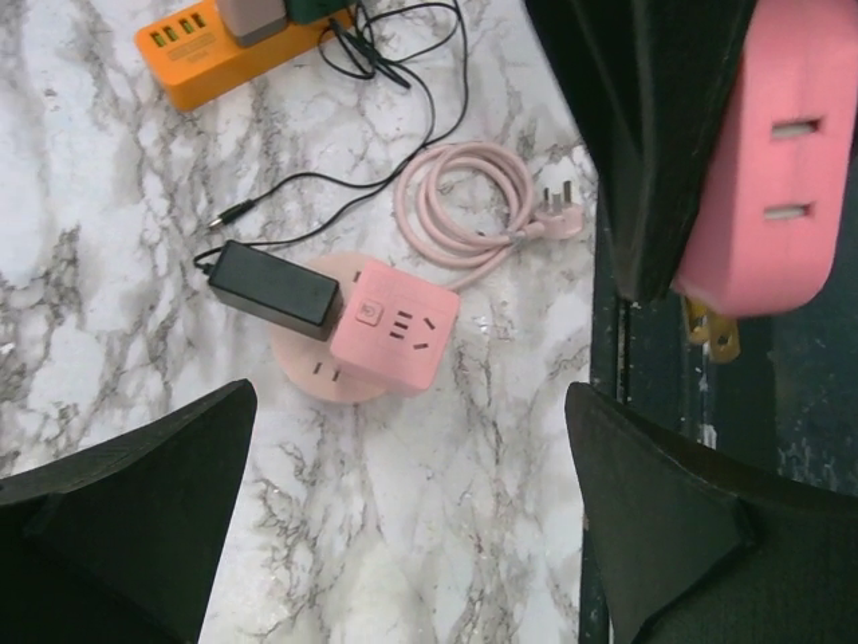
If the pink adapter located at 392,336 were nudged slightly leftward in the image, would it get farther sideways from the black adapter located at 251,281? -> No.
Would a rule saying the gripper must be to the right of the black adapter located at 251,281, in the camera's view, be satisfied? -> Yes.
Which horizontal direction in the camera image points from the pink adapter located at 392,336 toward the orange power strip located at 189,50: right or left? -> Left.
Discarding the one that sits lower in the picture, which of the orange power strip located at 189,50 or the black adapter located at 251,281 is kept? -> The orange power strip.
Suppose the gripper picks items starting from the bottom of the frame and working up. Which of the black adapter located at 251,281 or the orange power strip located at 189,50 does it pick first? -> The black adapter.
